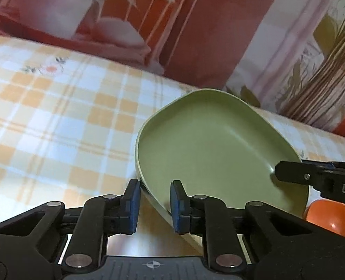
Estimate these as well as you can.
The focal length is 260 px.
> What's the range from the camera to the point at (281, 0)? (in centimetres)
about 31.5 centimetres
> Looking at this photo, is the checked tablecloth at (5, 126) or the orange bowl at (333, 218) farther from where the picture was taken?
the orange bowl
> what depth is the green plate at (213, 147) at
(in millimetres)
about 227 millimetres
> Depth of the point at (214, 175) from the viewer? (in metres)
about 0.212 metres
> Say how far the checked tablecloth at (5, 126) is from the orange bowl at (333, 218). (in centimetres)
about 36.8 centimetres
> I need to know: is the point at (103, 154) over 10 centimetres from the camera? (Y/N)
Y
